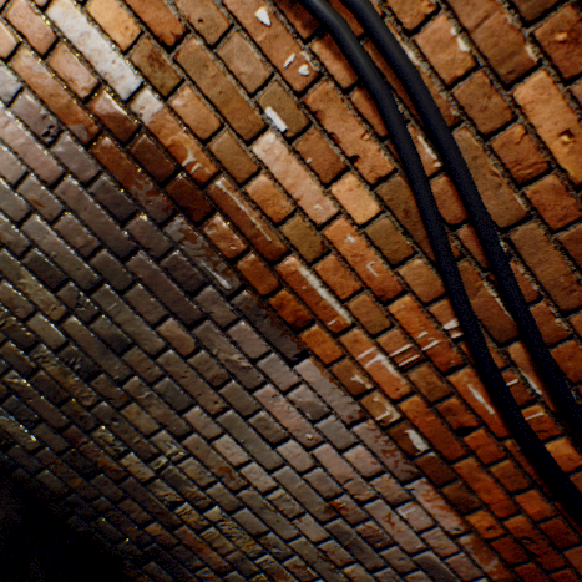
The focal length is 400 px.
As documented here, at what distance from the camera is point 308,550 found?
5.66 ft

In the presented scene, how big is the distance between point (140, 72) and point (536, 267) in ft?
3.96

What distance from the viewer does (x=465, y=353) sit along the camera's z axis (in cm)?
130

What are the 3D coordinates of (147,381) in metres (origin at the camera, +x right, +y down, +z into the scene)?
(-0.52, 0.32, 1.43)

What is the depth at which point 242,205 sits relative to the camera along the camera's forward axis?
1.15m

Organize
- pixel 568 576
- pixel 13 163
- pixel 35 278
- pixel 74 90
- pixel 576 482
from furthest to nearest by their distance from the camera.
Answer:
pixel 568 576 > pixel 576 482 > pixel 35 278 > pixel 13 163 > pixel 74 90

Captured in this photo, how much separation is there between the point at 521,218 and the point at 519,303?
0.74ft

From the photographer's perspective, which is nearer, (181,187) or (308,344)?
(181,187)

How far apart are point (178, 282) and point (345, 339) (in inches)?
22.4

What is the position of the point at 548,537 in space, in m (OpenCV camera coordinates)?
(0.91, 0.87, 1.60)

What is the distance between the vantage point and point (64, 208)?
1184 mm

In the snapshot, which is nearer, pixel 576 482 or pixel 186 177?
pixel 186 177

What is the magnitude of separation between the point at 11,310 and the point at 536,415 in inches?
70.5

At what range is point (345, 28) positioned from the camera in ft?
2.89

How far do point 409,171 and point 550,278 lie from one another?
511mm

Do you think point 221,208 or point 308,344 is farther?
point 308,344

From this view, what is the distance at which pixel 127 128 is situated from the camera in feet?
3.53

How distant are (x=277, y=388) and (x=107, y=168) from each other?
2.97 feet

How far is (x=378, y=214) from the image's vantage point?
1132 mm

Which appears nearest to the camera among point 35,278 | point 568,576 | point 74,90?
point 74,90

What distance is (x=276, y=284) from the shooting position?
125 cm

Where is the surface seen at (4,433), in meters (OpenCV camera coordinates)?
(-1.16, 0.57, 1.56)

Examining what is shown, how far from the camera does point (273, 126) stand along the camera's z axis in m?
1.05
